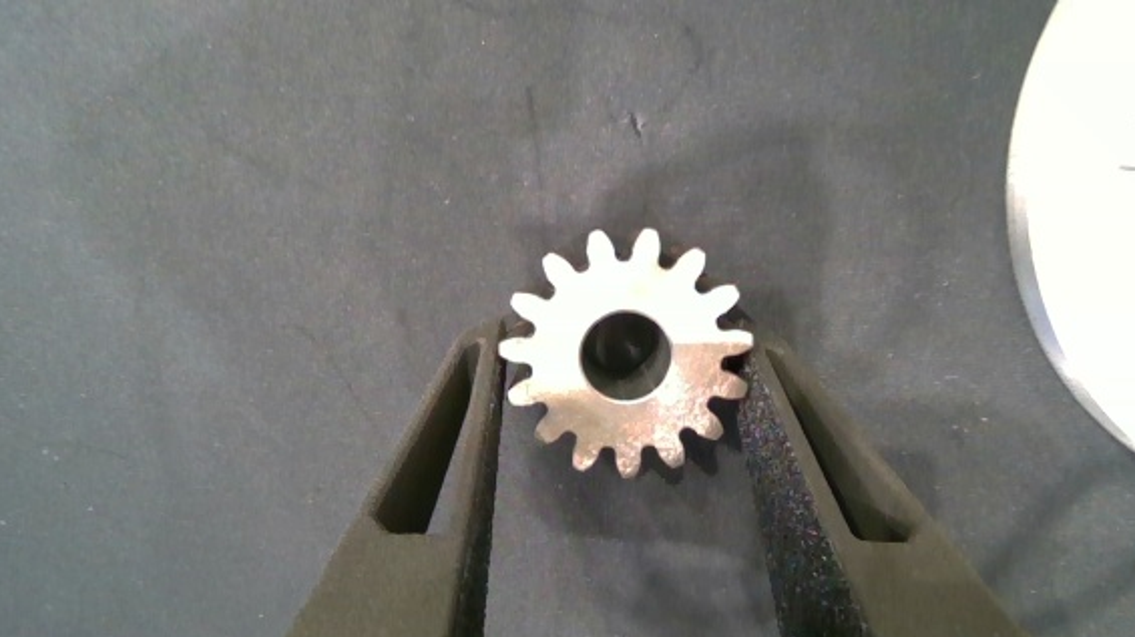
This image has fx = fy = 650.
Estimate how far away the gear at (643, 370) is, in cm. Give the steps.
Physical size: about 4.2 cm
Opposite edges: (542, 263), (706, 437)
Size in the image = sqrt((706 - 542)^2 + (437 - 263)^2) = 239 px
Depth = focal length * physical size / size in the image = 650 * 4.2 / 239 = 11.4 cm
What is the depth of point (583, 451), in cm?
11.5
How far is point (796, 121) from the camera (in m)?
0.122
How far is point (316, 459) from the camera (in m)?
0.143
